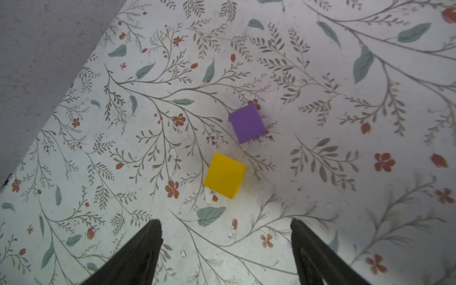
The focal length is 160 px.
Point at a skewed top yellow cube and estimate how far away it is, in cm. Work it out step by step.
Position in the image: (227, 170)
Endpoints: (217, 192), (232, 159)
Size in the image = sqrt((232 - 217)**2 + (192 - 159)**2) = 36 px
Actual size ~ 3.0 cm
Depth = focal length * actual size / size in the image = 160 * 3.0 / 36 = 13.3 cm
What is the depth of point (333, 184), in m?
0.147
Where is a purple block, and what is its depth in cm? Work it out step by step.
Position in the image: (247, 124)
Endpoints: (240, 108), (253, 138)
Size in the image = sqrt((253 - 240)**2 + (138 - 108)**2) = 33 px
Actual size ~ 3.2 cm
Depth = focal length * actual size / size in the image = 160 * 3.2 / 33 = 15.5 cm
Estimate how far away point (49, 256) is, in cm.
19.7
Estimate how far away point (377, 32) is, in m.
0.164
